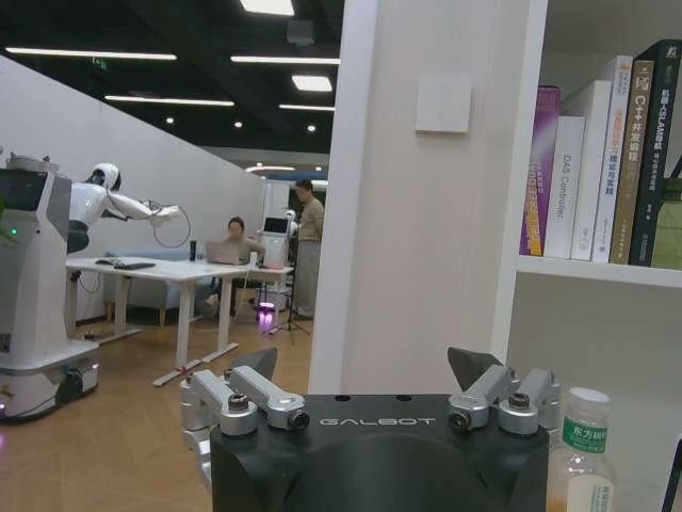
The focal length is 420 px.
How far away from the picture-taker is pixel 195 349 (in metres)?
3.561

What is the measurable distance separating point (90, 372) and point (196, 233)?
330.0 cm

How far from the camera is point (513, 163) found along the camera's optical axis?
1.471 feet

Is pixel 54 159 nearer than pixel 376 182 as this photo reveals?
No

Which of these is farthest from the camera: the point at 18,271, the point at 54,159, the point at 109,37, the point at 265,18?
the point at 109,37

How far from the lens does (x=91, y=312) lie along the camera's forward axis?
3.946 metres

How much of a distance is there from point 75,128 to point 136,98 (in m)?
3.531

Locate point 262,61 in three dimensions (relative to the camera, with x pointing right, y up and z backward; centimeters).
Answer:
(-111.8, 285.6, -596.7)

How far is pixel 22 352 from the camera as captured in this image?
6.885 ft

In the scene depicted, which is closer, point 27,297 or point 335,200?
point 335,200

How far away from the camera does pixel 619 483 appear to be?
0.655 m

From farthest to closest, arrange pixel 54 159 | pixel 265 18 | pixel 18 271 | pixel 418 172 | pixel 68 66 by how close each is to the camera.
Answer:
1. pixel 68 66
2. pixel 265 18
3. pixel 54 159
4. pixel 18 271
5. pixel 418 172

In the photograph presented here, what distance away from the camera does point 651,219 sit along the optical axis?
0.476 meters

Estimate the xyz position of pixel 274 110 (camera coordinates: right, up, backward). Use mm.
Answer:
(-1049, 2376, -6604)

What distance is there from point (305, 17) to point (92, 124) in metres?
2.934

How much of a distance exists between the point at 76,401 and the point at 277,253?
2.818m

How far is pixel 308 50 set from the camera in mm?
5605

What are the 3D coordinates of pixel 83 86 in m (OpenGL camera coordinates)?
(-4.095, 2.768, -6.611)

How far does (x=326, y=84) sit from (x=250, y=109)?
1.249 metres

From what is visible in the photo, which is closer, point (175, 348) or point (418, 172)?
point (418, 172)

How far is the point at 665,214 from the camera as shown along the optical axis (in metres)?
0.531

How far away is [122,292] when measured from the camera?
11.878 feet

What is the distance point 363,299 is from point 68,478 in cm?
173.5
